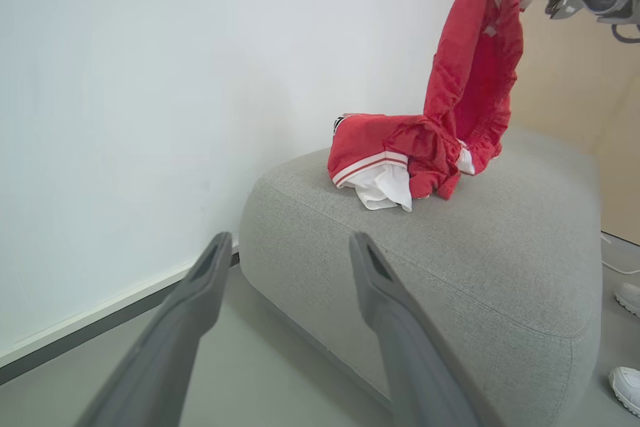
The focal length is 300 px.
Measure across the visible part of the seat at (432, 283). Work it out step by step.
Actual span: about 66.2 cm
Edge pixels: (238, 283), (601, 283)
Span in pixels = 601 - 238 = 363 px
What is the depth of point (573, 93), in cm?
114.0
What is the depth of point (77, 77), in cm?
38.7
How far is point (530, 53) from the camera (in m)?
1.168
